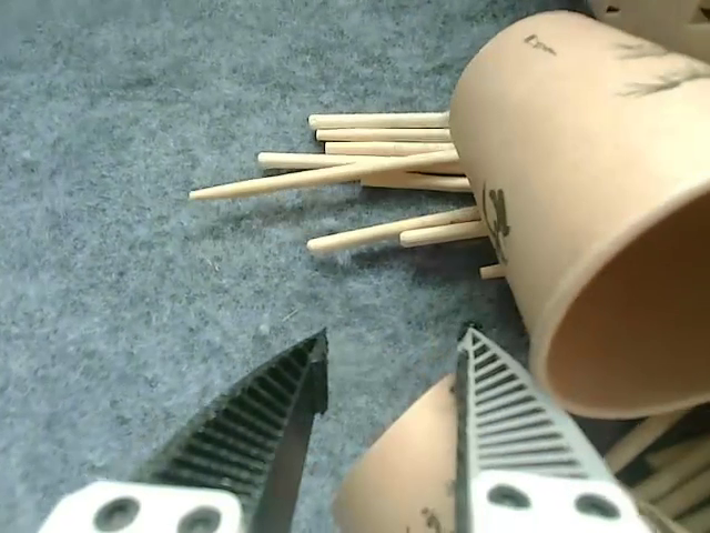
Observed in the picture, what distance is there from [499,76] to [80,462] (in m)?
0.18

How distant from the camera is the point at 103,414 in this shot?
17.6 centimetres

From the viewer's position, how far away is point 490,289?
0.549ft

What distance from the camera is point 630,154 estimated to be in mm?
82

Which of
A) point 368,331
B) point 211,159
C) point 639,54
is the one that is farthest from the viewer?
point 211,159

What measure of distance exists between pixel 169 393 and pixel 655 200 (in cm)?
15.8

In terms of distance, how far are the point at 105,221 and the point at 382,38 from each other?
130mm

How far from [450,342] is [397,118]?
8.2 centimetres

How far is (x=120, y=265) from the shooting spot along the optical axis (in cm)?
19.0

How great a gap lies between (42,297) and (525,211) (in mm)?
179

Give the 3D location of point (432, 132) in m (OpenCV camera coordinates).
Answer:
(0.028, -0.047, 0.180)

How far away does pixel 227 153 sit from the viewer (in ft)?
0.64

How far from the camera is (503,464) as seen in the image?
0.272 feet

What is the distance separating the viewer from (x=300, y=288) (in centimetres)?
17.7

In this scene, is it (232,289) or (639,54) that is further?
(232,289)

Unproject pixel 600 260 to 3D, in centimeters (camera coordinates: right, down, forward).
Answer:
(3.9, -0.1, 7.9)

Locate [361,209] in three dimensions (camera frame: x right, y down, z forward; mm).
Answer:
(3, -20, 182)

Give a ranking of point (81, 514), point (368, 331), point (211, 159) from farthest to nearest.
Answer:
point (211, 159), point (368, 331), point (81, 514)

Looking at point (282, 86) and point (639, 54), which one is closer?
point (639, 54)

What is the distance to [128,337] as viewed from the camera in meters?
0.18

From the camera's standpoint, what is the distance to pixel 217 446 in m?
0.09

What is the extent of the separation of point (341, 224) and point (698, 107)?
0.12 metres
